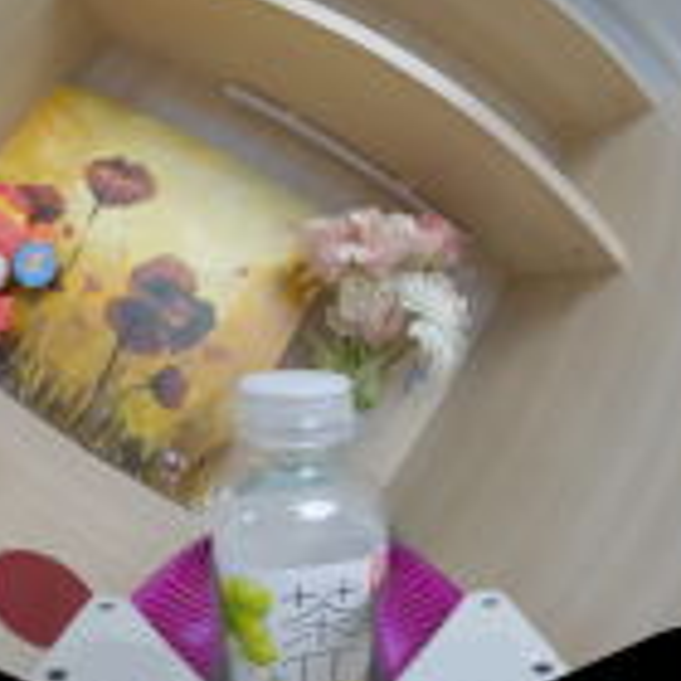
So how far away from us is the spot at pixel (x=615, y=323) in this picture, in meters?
0.369 meters
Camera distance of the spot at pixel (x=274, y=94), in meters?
0.496 meters
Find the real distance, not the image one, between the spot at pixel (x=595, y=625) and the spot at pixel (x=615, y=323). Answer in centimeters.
28.7 centimeters
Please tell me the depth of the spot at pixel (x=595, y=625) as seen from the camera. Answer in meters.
0.203 meters
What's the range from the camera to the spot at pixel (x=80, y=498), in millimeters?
331 millimeters
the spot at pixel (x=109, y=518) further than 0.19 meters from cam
Yes
